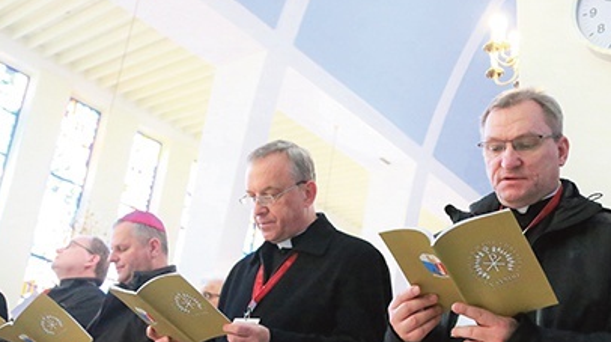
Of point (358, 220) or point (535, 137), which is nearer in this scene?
point (535, 137)

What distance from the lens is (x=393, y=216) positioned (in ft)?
36.6

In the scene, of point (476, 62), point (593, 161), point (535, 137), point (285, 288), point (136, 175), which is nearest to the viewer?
point (535, 137)

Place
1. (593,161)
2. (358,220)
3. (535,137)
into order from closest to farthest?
(535,137) → (593,161) → (358,220)

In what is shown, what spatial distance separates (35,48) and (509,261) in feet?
42.3

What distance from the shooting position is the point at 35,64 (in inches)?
515

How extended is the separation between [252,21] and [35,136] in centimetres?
649

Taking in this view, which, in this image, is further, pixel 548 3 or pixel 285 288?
pixel 548 3

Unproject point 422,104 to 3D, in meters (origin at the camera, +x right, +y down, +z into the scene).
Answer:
(1.67, -0.94, 10.61)

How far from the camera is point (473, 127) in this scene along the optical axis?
11642 mm

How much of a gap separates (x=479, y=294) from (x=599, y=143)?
5.46 feet

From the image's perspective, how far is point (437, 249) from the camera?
57.8 inches

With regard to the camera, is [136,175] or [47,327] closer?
[47,327]

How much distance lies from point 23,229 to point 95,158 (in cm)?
211

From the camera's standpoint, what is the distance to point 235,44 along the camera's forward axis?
26.6 feet

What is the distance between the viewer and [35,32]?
12719 millimetres

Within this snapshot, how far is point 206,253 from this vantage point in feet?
24.7

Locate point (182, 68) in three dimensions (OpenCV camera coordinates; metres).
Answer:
(-2.17, -1.81, 13.30)

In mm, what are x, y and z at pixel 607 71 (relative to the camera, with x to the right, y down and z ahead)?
(1250, -411, 3063)

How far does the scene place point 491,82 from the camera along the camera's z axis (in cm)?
1130

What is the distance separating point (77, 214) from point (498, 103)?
12.4m

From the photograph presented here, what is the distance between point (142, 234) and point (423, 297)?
74.4 inches

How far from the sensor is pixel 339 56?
361 inches
